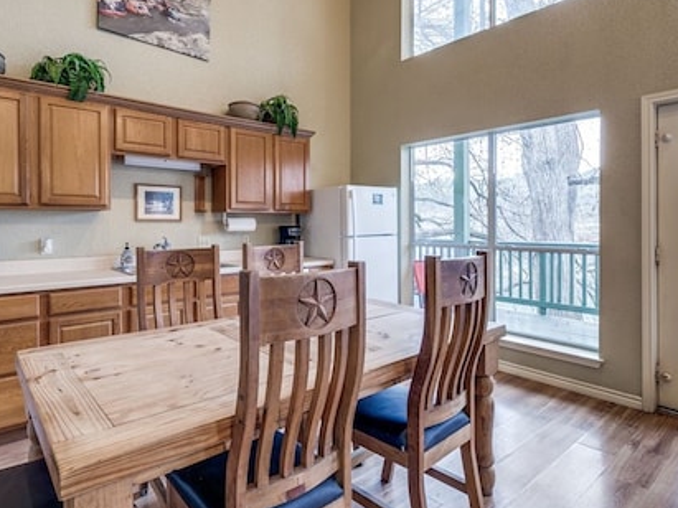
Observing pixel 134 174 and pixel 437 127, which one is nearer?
pixel 134 174

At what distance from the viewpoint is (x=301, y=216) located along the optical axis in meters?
4.45

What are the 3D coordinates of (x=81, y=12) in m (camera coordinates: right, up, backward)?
(-1.96, 1.84, -3.04)

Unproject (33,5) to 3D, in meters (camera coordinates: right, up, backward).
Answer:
(-2.17, 1.77, -2.84)

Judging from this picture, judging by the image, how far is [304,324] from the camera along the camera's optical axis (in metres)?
1.06

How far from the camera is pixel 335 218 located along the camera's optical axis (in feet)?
13.1

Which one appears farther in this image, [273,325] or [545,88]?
[545,88]

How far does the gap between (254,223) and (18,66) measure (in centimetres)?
214

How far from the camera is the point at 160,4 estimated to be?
3430 millimetres

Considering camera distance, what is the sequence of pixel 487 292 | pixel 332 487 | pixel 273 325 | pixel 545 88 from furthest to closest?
1. pixel 545 88
2. pixel 487 292
3. pixel 332 487
4. pixel 273 325

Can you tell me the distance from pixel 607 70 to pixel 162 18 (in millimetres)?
3482

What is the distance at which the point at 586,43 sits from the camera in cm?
305

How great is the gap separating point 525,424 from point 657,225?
156cm

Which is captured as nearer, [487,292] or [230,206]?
[487,292]

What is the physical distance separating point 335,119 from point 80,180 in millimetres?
2814

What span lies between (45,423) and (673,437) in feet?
10.1

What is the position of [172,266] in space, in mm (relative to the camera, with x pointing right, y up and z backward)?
(-809, -52, -2030)

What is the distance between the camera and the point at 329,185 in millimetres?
4740

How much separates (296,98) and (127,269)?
97.2 inches

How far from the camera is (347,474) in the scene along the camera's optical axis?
4.30 feet

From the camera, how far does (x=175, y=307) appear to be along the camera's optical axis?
96.1 inches

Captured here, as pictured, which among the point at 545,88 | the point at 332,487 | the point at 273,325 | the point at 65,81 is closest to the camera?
the point at 273,325

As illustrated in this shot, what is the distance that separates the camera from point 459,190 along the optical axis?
4.13m
